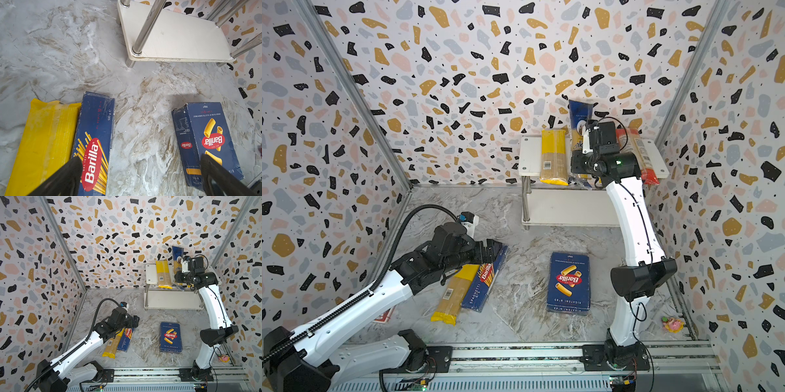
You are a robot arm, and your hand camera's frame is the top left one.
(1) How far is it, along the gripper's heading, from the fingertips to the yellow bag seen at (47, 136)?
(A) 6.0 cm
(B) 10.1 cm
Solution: B
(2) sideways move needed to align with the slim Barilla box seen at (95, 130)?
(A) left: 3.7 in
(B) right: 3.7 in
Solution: A
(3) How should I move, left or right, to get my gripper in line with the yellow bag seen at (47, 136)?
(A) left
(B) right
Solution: A
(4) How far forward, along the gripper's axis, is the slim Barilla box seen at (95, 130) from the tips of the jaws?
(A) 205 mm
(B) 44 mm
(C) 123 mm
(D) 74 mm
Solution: C
